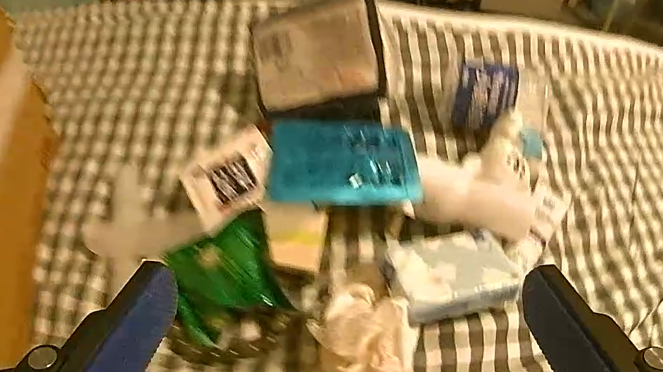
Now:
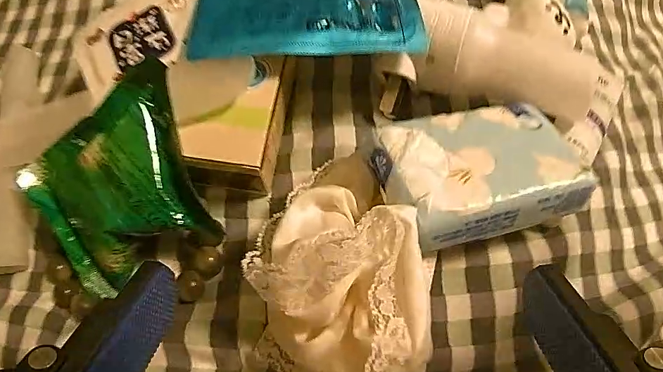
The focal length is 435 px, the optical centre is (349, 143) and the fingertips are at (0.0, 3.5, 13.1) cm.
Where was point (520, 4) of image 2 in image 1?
[490, 155]
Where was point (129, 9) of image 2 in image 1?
[220, 153]
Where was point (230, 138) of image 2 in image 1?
[298, 252]
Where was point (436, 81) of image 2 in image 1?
[428, 214]
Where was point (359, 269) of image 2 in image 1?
[374, 331]
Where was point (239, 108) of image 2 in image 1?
[303, 232]
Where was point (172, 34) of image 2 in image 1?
[255, 178]
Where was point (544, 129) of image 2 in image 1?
[493, 249]
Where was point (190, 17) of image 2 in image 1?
[267, 168]
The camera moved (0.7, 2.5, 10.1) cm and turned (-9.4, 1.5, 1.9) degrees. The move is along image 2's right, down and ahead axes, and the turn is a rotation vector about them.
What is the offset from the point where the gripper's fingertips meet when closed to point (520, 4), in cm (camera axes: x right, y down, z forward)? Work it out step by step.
Match in image 1: (490, 155)
Lens distortion: too large to triangulate
Depth ≈ 18.8 cm
Right of the camera ≈ 8.2 cm
Down from the camera ≈ -6.6 cm
From the fingertips = (right, down, depth) - fingertips = (8.2, -6.6, 18.8) - (0.0, 3.5, 13.1) = (8.2, -10.1, 5.7) cm
Would closing now pinch that exact spot? no
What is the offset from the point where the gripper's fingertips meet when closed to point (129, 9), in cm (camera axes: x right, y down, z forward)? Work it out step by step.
Match in image 1: (220, 153)
Lens distortion: too large to triangulate
Depth ≈ 17.1 cm
Right of the camera ≈ -9.9 cm
Down from the camera ≈ -6.1 cm
From the fingertips = (right, down, depth) - fingertips = (-9.9, -6.1, 17.1) - (0.0, 3.5, 13.1) = (-9.9, -9.6, 4.0) cm
Would closing now pinch that exact spot? no
